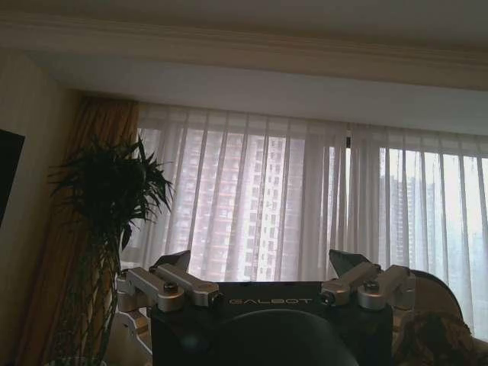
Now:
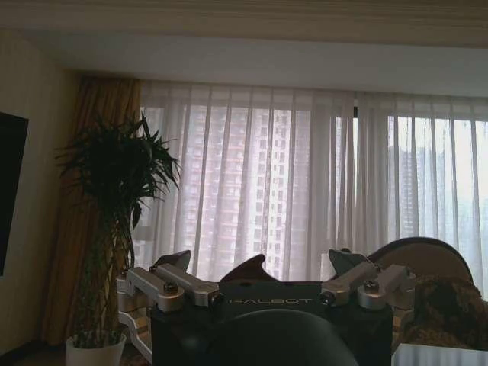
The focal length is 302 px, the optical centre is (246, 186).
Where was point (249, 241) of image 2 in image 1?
[240, 264]
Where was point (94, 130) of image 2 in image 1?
[89, 150]
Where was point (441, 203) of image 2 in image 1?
[431, 235]
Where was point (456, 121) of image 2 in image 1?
[445, 155]
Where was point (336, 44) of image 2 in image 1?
[330, 78]
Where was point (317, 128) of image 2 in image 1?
[311, 156]
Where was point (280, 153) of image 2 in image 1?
[274, 178]
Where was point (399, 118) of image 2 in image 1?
[391, 150]
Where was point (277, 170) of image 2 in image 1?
[270, 194]
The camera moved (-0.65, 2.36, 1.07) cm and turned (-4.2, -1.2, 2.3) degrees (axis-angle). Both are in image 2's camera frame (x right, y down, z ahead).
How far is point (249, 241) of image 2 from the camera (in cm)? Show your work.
Match in image 1: (240, 264)
Lens distortion: small
With the camera's turn undone = (240, 264) rotated by (4.2, 1.2, -2.3) degrees = (249, 241)
Disparity in x = 249 - 249 = 0 px, too small to triangulate
Estimated depth ≈ 257.3 cm
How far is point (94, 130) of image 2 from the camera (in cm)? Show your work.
Match in image 1: (89, 150)
Lens distortion: small
With the camera's turn undone = (89, 150) rotated by (4.2, 1.2, -2.3) degrees = (94, 134)
Disparity in y = 134 - 130 = 4 px, too small to triangulate
Estimated depth ≈ 186.7 cm
